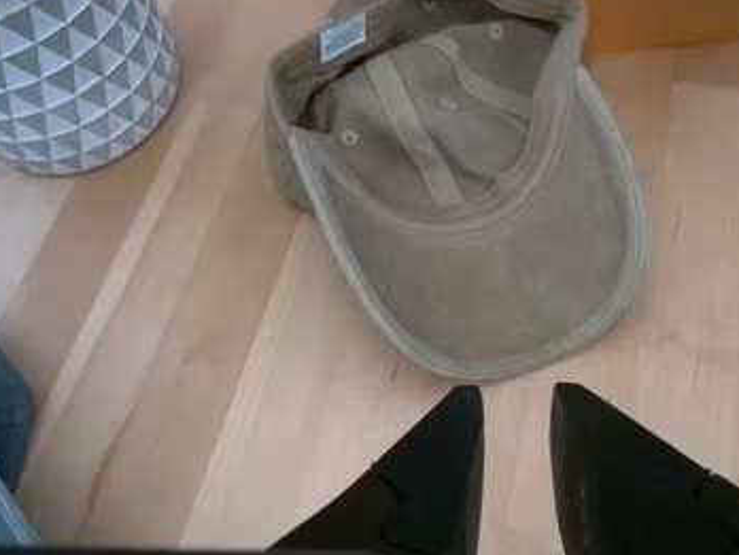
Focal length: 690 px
the loose tan hat at (463, 179) depth estimate ... 37.6 centimetres
the spot at pixel (686, 124) depth estimate ... 37.5 centimetres
the spot at pixel (332, 198) depth estimate ... 32.6 centimetres
the spot at pixel (39, 194) depth estimate ... 42.4 centimetres
the spot at pixel (243, 343) depth estimate ... 35.7 centimetres
the spot at pixel (134, 188) depth estimate ... 41.6 centimetres
